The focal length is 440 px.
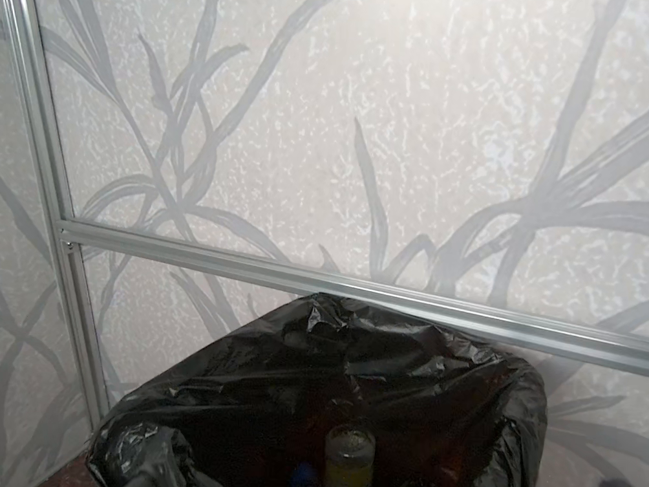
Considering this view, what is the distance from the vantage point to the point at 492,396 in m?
0.424

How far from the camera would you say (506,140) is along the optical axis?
1.527ft

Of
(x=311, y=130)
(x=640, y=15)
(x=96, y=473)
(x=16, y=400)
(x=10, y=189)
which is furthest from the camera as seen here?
(x=16, y=400)

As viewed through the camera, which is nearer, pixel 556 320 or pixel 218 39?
pixel 556 320

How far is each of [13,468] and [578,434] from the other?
0.945 m

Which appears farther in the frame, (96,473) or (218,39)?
(218,39)

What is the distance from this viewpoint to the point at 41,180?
81.3cm

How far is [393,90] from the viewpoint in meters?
0.512

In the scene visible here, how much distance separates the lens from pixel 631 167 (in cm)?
41.3

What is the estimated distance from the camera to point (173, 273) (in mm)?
773

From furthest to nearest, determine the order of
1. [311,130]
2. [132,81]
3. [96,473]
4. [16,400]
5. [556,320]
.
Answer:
[16,400] > [132,81] > [311,130] > [556,320] > [96,473]

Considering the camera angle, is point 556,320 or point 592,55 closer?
point 592,55

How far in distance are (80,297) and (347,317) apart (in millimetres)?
602

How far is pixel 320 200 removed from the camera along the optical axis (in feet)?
1.972

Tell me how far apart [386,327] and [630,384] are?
0.958ft

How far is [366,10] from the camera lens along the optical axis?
50.0 centimetres

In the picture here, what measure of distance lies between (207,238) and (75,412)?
503mm

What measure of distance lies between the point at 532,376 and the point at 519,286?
5.22 inches

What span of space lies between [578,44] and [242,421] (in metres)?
0.486

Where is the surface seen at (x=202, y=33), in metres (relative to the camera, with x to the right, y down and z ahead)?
(-0.160, -0.265, 0.615)

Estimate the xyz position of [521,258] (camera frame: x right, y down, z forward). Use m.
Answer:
(0.234, 0.017, 0.490)

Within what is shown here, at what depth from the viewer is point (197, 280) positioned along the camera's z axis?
751 mm

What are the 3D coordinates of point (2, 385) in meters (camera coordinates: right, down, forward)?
(-0.543, 0.229, 0.814)
